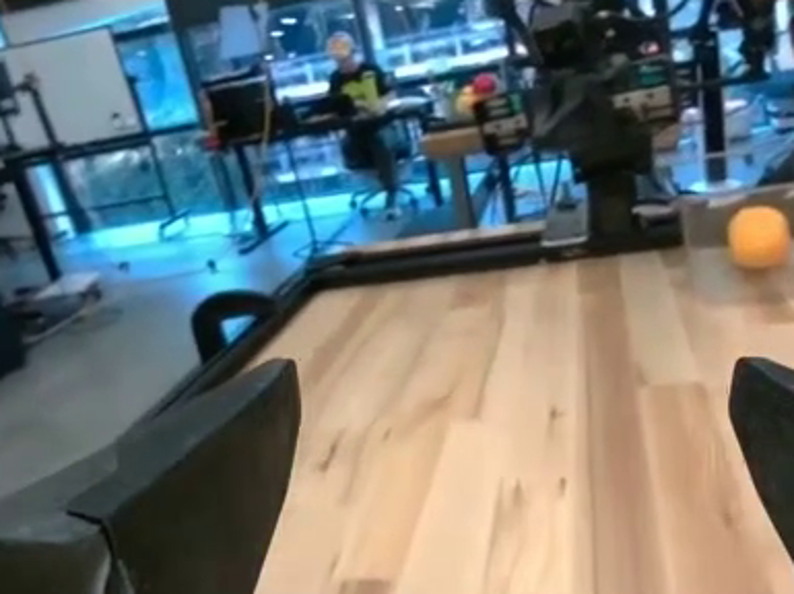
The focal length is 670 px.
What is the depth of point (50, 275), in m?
4.292
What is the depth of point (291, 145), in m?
4.376
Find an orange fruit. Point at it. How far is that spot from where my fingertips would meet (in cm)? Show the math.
Where the fingertips would meet: at (516, 394), depth ≈ 11.0 cm
Orange fruit: at (757, 227), depth ≈ 55.6 cm
Forward = object depth - fingertip depth = 55.6 - 11.0 = 44.6 cm
Right of the fingertips ≈ 24.4 cm
Down from the fingertips ≈ -6.1 cm
Straight-line distance = √(forward² + right² + down²) = √(44.6² + 24.4² + (-6.1)²) = 51.2 cm
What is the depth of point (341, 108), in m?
4.161
